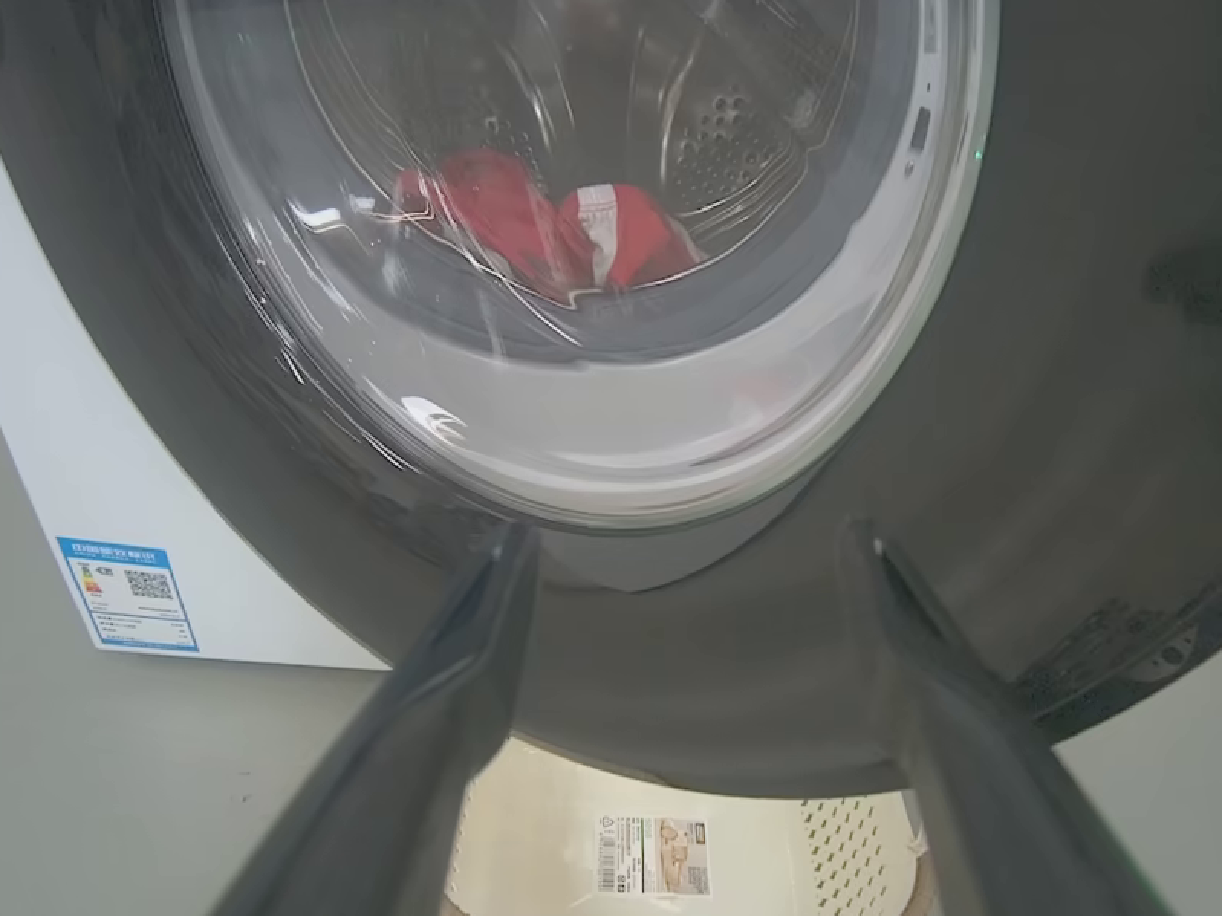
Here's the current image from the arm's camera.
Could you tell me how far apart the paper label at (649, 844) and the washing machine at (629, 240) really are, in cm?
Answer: Just about 42.9cm.
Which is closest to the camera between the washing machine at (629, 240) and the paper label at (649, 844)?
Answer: That would be the washing machine.
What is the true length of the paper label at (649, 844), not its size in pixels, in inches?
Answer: Around 3.2in, longest side.
